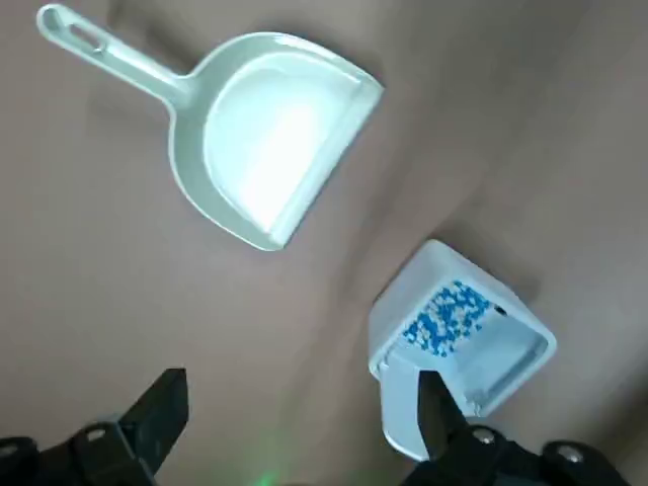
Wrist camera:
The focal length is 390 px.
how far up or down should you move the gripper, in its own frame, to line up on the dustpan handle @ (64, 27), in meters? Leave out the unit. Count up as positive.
0.226
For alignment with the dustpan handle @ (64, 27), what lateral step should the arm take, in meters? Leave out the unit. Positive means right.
-0.235
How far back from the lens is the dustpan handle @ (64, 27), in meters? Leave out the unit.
0.357
